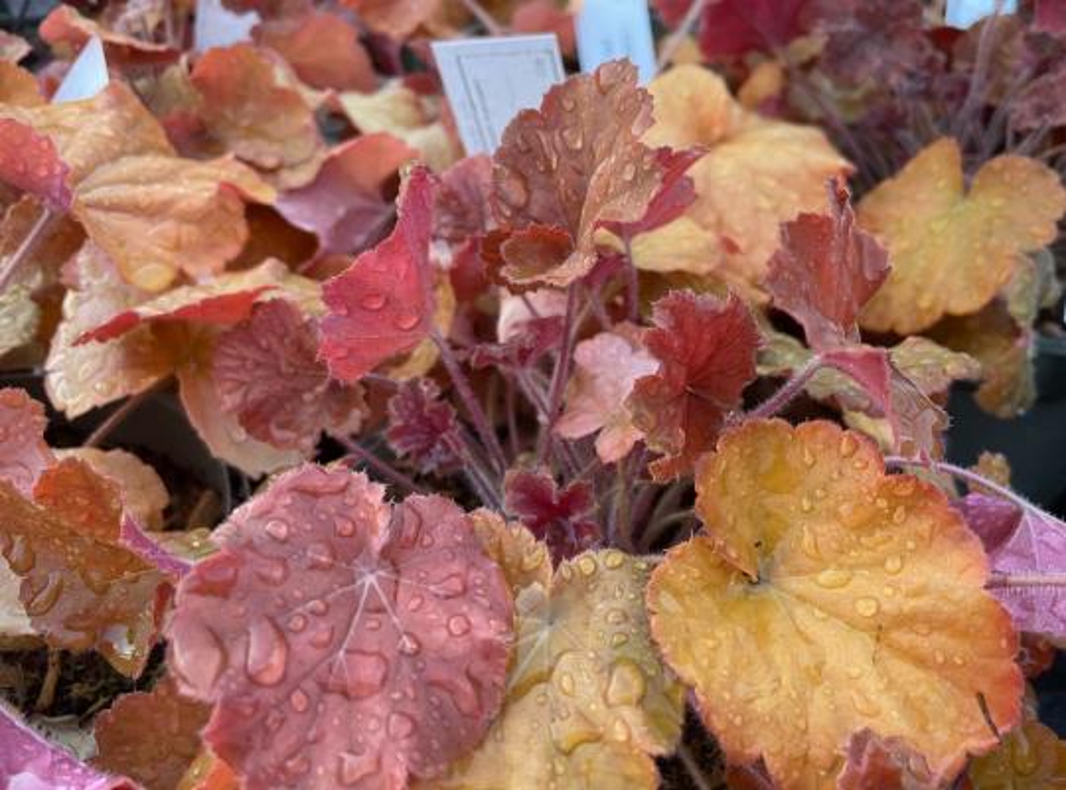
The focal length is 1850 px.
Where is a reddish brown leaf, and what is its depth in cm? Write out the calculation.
Pixel: (573, 174)
Endpoints: (520, 283), (628, 64)
Span in the image = sqrt((628 - 520)^2 + (283 - 64)^2) = 244 px
True span ≈ 6.2 cm
Depth = focal length * true span / span in the image = 1850 * 6.2 / 244 = 47.0 cm
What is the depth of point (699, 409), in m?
0.47
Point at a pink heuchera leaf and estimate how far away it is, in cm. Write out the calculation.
Pixel: (383, 291)
Endpoints: (342, 380), (433, 176)
Span in the image = sqrt((433 - 342)^2 + (380 - 176)^2) = 223 px
True span ≈ 5.4 cm
Depth = focal length * true span / span in the image = 1850 * 5.4 / 223 = 44.8 cm
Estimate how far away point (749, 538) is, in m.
0.44
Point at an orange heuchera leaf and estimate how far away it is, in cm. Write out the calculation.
Pixel: (741, 168)
Endpoints: (676, 68), (778, 243)
Span in the image = sqrt((778 - 676)^2 + (243 - 68)^2) = 203 px
True span ≈ 7.4 cm
Depth = focal length * true span / span in the image = 1850 * 7.4 / 203 = 67.4 cm
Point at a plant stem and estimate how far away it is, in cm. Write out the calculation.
Pixel: (470, 403)
Endpoints: (435, 328), (502, 473)
Span in the image = sqrt((502 - 435)^2 + (473 - 328)^2) = 160 px
True span ≈ 4.4 cm
Depth = focal length * true span / span in the image = 1850 * 4.4 / 160 = 50.9 cm
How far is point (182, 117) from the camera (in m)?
0.68
